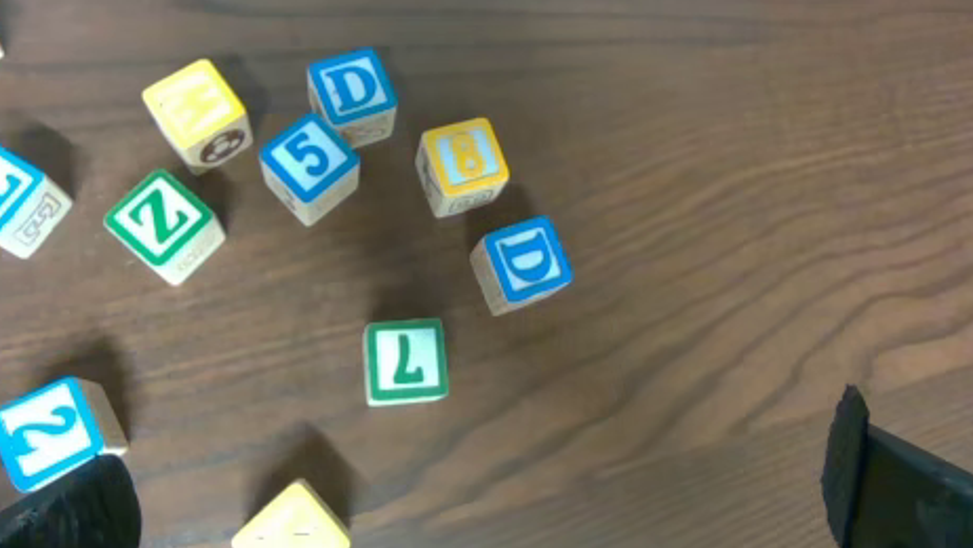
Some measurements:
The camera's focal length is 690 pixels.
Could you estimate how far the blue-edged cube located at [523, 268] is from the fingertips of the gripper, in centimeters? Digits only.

19.2

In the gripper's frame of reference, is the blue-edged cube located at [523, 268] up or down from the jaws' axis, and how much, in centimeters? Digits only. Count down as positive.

5.2

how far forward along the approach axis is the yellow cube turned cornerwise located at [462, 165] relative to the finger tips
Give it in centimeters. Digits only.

20.7

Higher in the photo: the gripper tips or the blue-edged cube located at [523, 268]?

the blue-edged cube located at [523, 268]

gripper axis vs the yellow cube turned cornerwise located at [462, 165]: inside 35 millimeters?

yep

